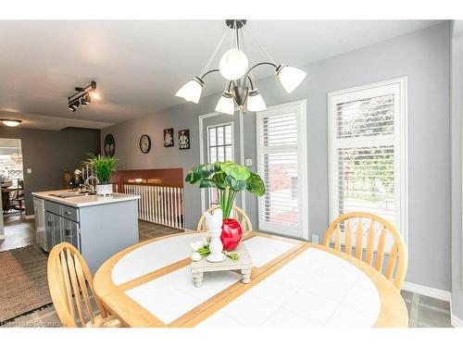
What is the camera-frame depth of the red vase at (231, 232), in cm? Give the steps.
Edges: (233, 218), (229, 251)
Real size parallel to the image plane ≈ 16.8 cm
Apparent size = √((233 − 229)² + (251 − 218)²) = 33 px
Focal length ≈ 230 px
Distance from the camera = focal length × real size / apparent size = 230 × 16.8 / 33 = 117.1 cm
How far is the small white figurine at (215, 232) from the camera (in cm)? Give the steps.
Edges: (215, 209), (217, 262)
Real size parallel to the image plane ≈ 24.0 cm
Apparent size = √((217 − 215)² + (262 − 209)²) = 53 px
Distance from the camera = focal length × real size / apparent size = 230 × 24.0 / 53 = 104.2 cm
